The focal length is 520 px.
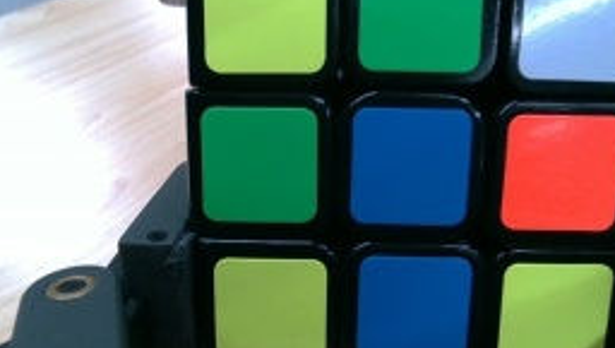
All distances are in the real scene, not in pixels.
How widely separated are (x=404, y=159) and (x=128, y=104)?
26.9 centimetres

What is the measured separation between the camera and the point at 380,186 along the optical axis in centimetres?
7.7

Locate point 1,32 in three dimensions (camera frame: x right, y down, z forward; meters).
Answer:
(-0.226, -0.105, 0.396)

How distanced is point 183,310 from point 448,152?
45 millimetres

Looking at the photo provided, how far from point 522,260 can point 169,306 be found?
2.06 inches

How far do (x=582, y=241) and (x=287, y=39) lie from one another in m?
0.053

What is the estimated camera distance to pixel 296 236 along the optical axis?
79 millimetres

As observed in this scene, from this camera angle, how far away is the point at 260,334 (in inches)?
3.20

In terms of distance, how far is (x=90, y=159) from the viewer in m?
0.275

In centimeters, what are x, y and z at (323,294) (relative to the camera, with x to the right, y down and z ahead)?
(0.2, 1.8, 7.9)

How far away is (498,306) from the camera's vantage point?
0.077 meters

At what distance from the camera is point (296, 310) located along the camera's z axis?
0.263 ft

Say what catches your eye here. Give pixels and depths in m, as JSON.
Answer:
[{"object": "cube", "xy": [414, 154], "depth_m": 0.075}]

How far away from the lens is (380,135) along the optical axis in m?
0.075

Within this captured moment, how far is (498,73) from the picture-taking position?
73 mm
